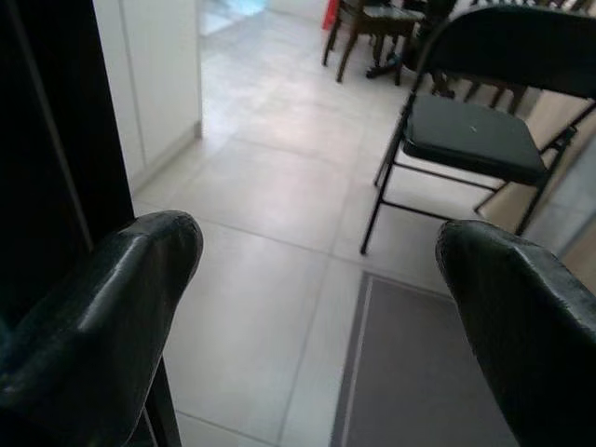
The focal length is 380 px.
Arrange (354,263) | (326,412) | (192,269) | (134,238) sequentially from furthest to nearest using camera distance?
(354,263), (326,412), (192,269), (134,238)

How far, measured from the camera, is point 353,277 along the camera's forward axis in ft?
3.589

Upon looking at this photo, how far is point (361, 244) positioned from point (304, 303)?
0.995 ft

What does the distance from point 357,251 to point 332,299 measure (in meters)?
0.209

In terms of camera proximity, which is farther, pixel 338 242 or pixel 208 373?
pixel 338 242

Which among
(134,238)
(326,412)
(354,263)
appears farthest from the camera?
(354,263)

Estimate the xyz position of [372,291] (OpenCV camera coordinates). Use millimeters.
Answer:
(208, 200, 1060)

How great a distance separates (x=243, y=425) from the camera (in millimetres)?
794

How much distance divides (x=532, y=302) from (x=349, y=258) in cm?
109.8

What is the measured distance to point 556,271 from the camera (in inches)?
2.68

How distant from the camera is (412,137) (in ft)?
3.519

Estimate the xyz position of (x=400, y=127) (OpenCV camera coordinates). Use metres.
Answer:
(0.304, -0.273, 1.114)

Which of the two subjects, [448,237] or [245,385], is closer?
[448,237]

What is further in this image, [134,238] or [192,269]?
[192,269]

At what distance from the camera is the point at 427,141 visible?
1.057 meters

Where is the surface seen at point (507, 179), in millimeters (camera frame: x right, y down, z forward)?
(585, -113, 1051)

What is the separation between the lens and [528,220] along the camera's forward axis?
3.565 feet

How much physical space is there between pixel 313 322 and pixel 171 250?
0.921 metres

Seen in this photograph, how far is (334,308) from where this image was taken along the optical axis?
3.298 ft

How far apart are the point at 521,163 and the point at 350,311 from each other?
60.8cm

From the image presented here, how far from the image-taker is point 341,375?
2.878 feet

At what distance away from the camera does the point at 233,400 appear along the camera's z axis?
82.4cm
